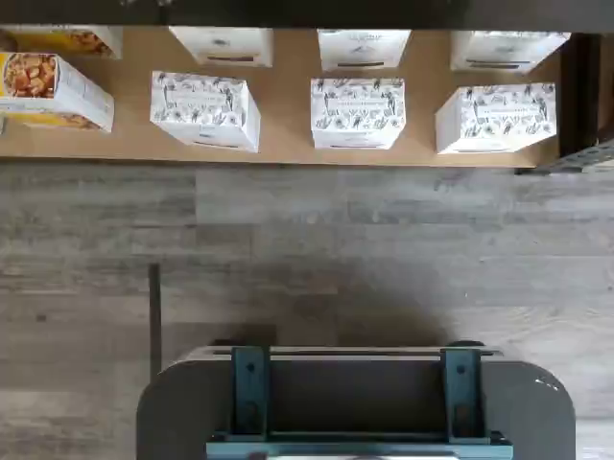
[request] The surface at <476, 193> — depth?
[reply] 983 mm
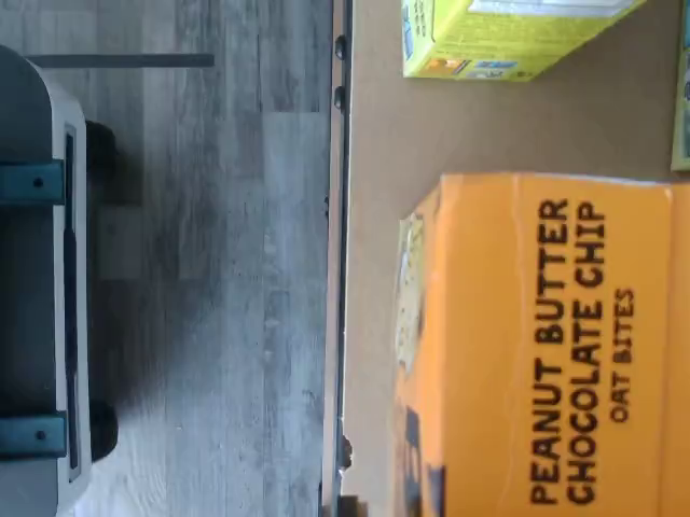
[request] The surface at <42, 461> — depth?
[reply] 626 mm
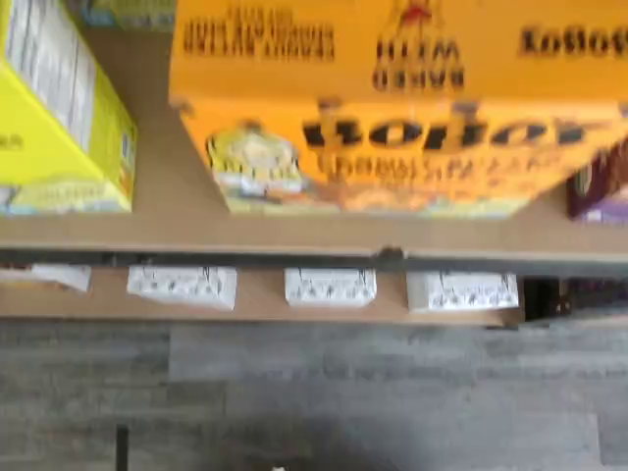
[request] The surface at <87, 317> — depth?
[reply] 935 mm
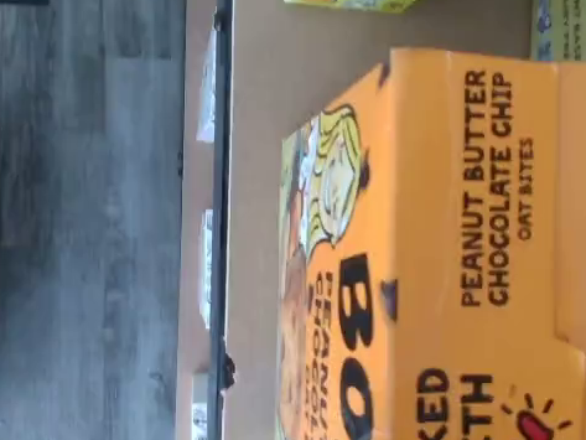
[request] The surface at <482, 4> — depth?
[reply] 306 mm
